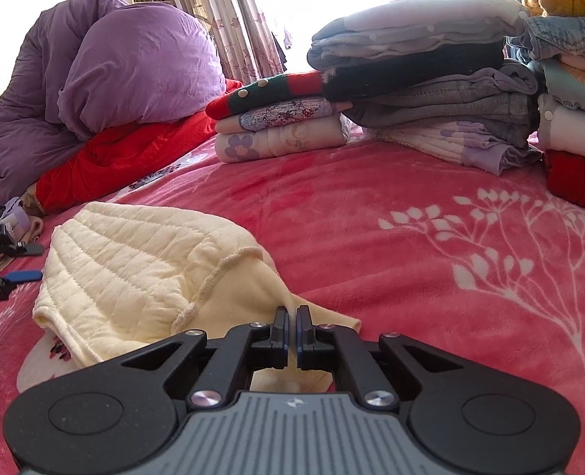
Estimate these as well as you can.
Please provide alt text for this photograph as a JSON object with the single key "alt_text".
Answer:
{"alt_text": "A black gripper in front of a cream quilted item on a red patterned cloth, with stacks of folded fabric behind."}
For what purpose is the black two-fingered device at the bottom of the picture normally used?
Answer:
Gripping and picking up objects
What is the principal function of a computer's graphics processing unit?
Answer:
Rendering images and performing parallel computations
Estimate depth: the point at column 110, row 75. Tell me briefly.
Answer:
I'd say 474 mm.
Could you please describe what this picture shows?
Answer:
A black gripper is positioned at a crumpled cream-coloured quilted item lying on a red cloth with a pale plant pattern, with folded textiles stacked in the background and a puffy purple item at the upper left.
